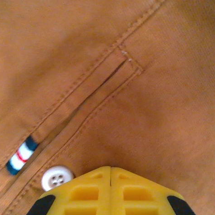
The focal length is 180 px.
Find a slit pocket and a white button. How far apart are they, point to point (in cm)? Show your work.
Slit pocket: at (98, 86), depth ≈ 8.7 cm
White button: at (57, 178), depth ≈ 9.5 cm
Offset in the image plane ≈ 5.3 cm
Depth offset = 9.5 − 8.7 = 0.8 cm
Distance = √(offset in the image plane² + depth offset²) = √(5.3² + 0.8²) = 5.4 cm
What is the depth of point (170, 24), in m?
0.08
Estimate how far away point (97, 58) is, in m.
0.09
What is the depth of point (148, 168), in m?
0.09
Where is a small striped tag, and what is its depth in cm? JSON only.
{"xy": [21, 157], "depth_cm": 9.6}
